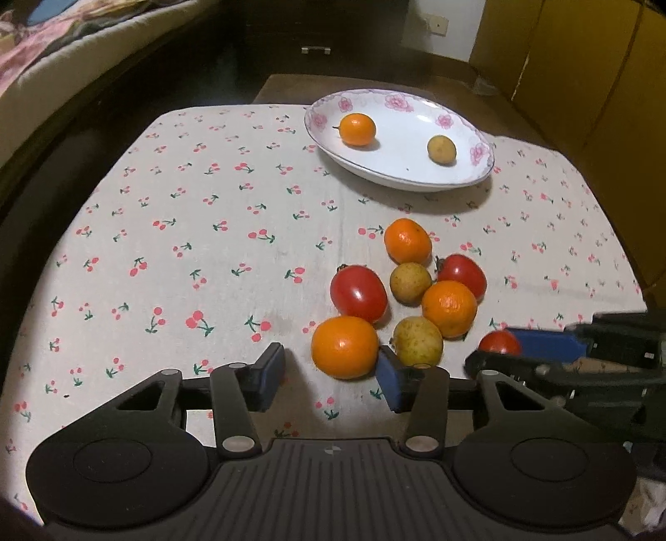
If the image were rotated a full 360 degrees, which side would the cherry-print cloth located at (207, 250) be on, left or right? left
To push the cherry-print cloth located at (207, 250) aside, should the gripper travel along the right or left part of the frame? left
